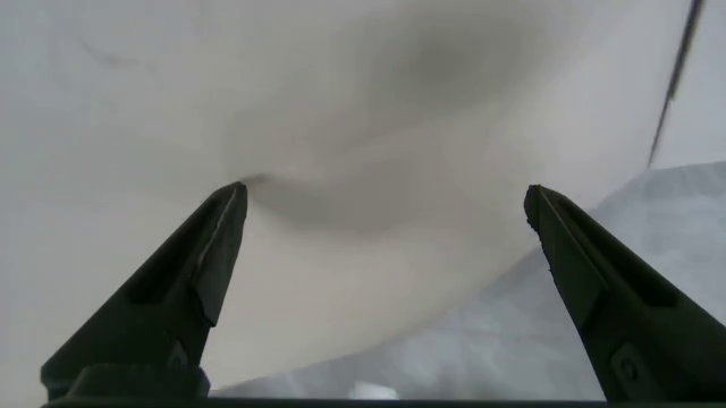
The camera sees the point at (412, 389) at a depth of 69cm.
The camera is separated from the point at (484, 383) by 62cm.
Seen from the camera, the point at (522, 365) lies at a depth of 59cm.
